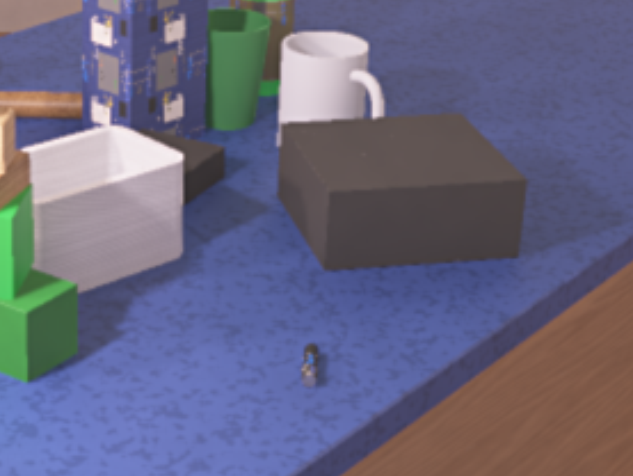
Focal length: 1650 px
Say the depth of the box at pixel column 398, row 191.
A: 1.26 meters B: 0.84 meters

A

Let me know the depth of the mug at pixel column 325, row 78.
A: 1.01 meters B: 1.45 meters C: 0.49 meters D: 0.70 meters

B

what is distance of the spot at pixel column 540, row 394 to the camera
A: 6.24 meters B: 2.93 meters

B

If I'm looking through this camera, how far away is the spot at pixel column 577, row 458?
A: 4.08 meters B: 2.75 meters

B

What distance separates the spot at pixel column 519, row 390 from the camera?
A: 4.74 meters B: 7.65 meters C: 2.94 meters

C

